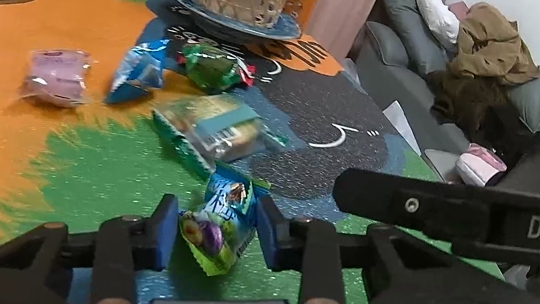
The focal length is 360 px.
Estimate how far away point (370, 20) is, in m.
2.00
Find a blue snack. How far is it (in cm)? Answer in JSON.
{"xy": [140, 70], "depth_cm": 23.2}
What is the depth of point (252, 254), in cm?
17.4
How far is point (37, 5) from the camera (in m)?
0.33
